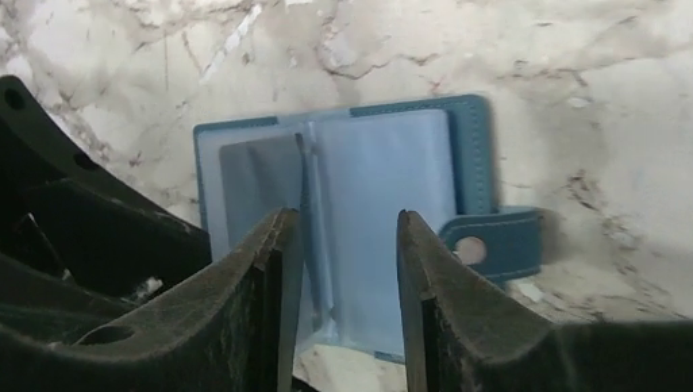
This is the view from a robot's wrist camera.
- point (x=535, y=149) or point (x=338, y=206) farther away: point (x=338, y=206)
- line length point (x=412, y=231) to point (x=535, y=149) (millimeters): 89
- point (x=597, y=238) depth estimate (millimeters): 186
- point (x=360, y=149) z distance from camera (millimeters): 230
